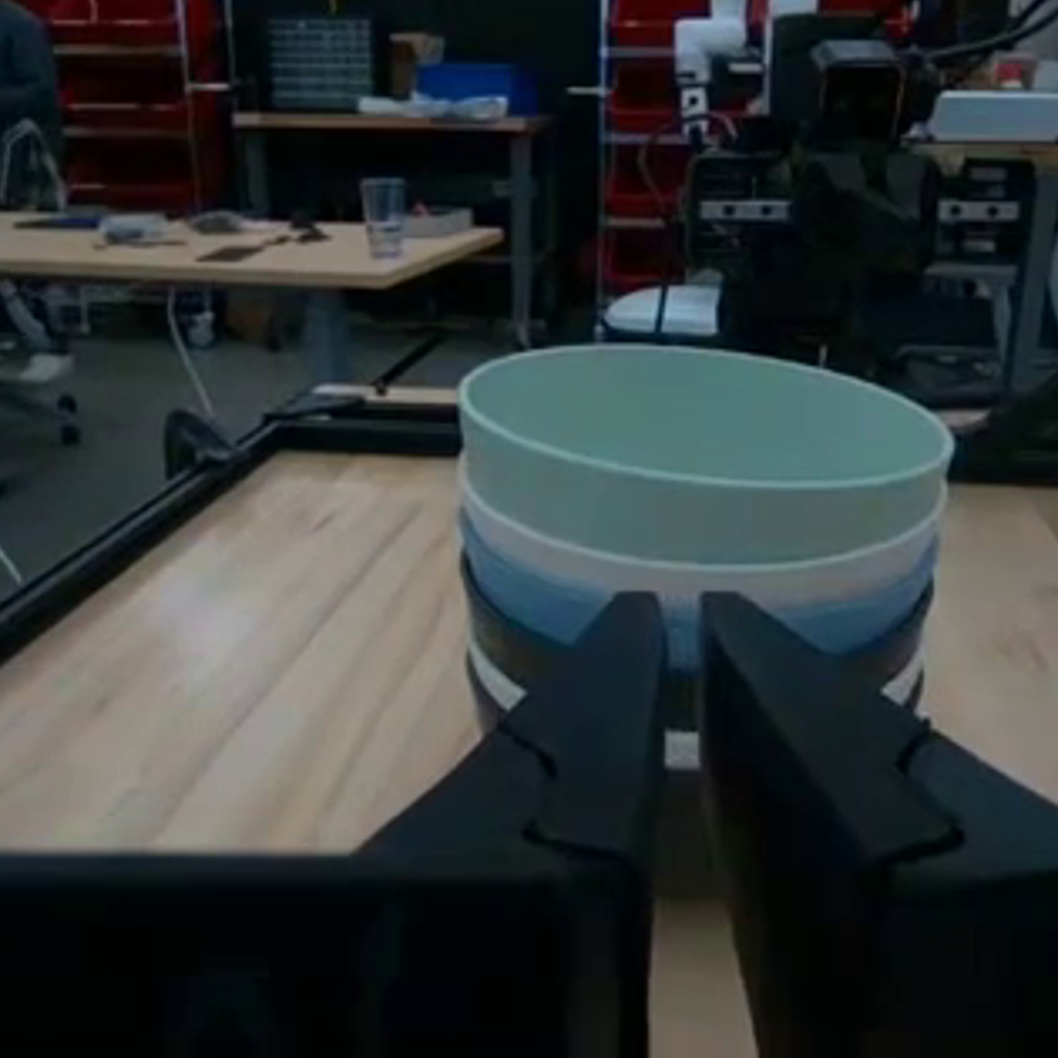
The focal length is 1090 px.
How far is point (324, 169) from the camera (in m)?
4.698
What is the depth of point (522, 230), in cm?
449.2
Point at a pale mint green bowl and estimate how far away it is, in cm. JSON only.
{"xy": [579, 418], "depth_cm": 39.0}
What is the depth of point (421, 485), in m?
0.738
